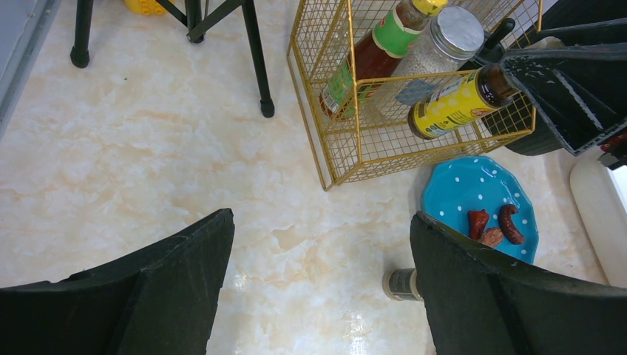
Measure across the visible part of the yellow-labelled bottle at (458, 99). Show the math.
Real size ≈ 4.0 cm
Opposite edges: (450, 82), (469, 122)
Size in pixels = √((469 − 450)² + (122 − 82)²) = 44 px
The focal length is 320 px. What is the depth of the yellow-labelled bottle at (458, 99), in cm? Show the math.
Depth = focal length × real size / size in pixels = 320 × 4.0 / 44 = 29.1 cm
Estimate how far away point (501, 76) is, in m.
0.24
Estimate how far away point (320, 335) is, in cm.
37.3
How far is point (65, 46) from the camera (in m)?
0.39
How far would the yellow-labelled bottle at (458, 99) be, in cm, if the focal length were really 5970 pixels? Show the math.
Depth = focal length × real size / size in pixels = 5970 × 4.0 / 44 = 542.7 cm
